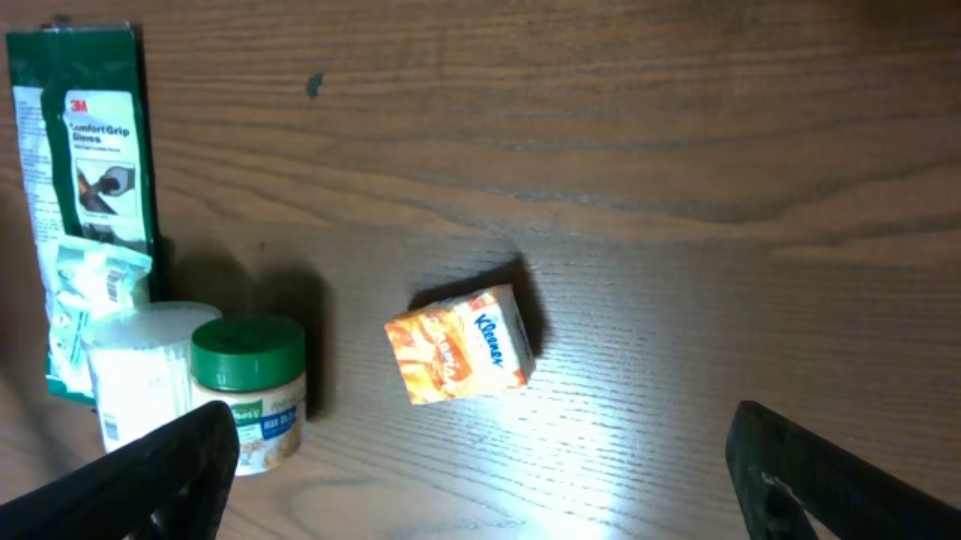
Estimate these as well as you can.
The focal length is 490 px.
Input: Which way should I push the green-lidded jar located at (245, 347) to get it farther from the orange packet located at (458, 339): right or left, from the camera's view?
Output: left
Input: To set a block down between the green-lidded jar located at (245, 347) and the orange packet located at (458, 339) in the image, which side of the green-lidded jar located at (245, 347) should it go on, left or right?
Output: right
